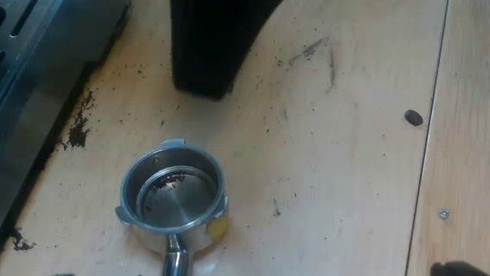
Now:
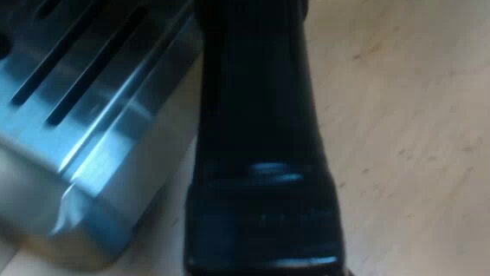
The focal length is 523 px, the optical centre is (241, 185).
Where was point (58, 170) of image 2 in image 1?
out of view
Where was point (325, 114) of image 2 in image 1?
[103, 239]
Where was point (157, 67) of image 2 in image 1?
out of view
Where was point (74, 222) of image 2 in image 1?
out of view
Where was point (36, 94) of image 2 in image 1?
out of view
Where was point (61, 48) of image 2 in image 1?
out of view
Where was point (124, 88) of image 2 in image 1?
out of view
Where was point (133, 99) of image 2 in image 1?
out of view
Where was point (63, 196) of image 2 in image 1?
out of view
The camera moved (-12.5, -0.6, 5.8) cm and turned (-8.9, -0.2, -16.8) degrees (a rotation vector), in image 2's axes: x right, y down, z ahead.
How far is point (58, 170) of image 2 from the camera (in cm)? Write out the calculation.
Same point in image 1: out of view, so can't triangulate
Estimated depth ≈ 18.8 cm
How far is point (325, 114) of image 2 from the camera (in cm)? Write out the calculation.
Same point in image 1: (103, 239)
Lens distortion: small
Without the rotation = (103, 239) rotated by (8.9, 0.2, 16.8) degrees = (107, 117)
Disparity in x = 107 − 325 = -218 px
Pixels from centre = 107 − 241 = -134 px
Depth = (focal length × move right − pixels from centre × move ahead) / disparity = (523 × (-12.5) − (-134) × 5.8) / (-218) = (-6537.5 − (-777.2)) / (-218) = -5760.3 / (-218) = 26.4 cm
